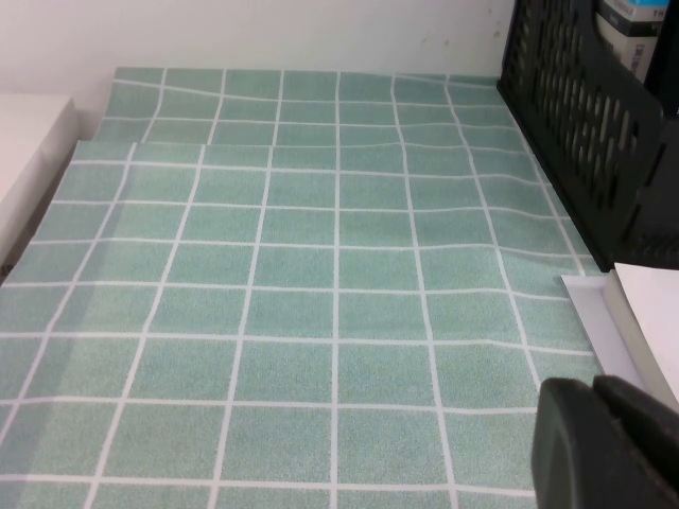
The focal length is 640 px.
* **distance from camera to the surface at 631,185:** 363mm
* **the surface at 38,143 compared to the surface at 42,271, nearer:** The surface at 42,271
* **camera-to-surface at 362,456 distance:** 288mm
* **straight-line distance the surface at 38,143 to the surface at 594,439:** 516mm
